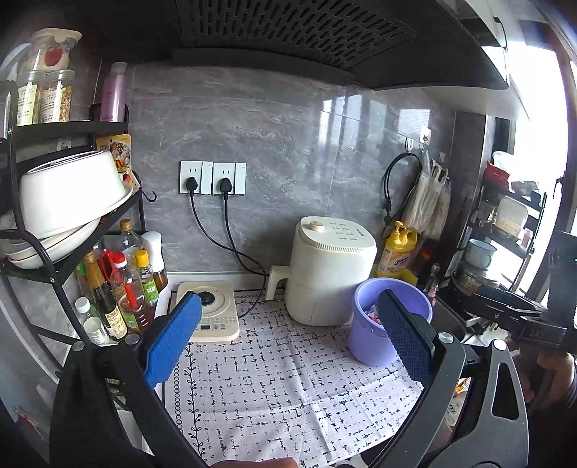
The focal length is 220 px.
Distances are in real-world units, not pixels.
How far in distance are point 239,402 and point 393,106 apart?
92.2cm

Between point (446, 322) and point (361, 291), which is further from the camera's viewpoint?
point (446, 322)

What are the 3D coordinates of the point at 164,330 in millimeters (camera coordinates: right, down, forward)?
(-53, 43, 78)

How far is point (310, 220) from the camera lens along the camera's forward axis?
59.4cm

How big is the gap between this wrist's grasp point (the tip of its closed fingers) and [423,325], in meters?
0.080

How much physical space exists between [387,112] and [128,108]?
30.13 inches

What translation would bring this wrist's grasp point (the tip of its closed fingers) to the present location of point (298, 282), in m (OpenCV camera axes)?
(0.027, 0.093, 0.405)

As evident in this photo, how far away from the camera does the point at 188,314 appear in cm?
10.2

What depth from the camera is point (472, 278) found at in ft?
1.928

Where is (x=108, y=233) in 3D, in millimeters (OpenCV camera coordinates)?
(-514, 9, 482)

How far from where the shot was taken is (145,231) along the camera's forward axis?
0.519 metres

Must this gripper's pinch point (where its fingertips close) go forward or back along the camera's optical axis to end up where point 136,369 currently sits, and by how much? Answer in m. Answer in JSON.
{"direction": "back", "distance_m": 0.079}

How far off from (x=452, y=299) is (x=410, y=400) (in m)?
0.503

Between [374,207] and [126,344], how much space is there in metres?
0.782

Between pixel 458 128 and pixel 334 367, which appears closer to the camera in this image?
pixel 334 367

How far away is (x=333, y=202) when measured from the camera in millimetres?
682

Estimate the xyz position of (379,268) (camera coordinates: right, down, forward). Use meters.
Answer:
(0.360, 0.148, 0.813)

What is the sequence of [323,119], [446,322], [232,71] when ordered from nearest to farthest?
[232,71] → [323,119] → [446,322]

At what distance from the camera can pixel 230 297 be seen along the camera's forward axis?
59.9 cm

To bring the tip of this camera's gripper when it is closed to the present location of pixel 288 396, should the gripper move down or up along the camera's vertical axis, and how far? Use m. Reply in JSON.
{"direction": "down", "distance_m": 0.309}

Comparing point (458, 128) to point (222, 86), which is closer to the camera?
point (222, 86)

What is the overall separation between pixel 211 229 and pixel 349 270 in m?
0.384

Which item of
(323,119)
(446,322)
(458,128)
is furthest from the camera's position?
(458,128)

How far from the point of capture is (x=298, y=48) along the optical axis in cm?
37.0

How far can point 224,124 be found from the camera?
0.495m

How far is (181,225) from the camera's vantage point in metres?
0.566

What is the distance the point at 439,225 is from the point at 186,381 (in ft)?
3.226
